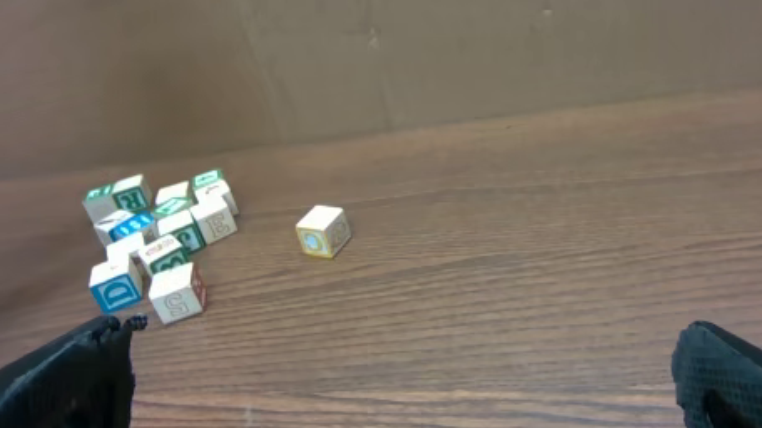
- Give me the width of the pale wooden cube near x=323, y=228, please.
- 4.6 cm
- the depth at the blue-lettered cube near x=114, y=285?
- 43.0 cm
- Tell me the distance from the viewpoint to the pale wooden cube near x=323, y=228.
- 43.3 cm
